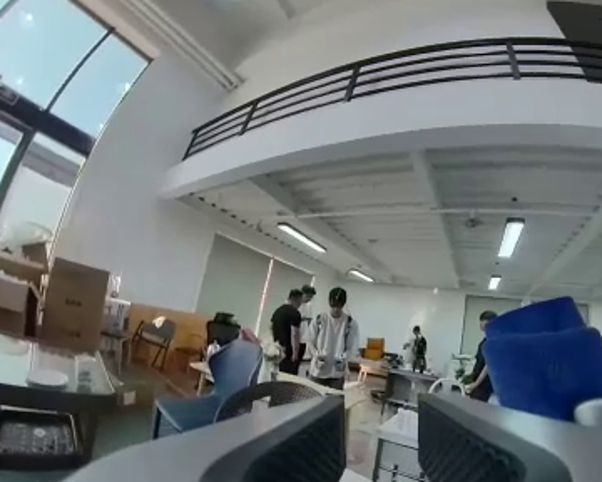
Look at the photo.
### Point to the railing. Not visible? Then just say "missing".
<437, 62>

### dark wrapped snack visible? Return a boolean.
False

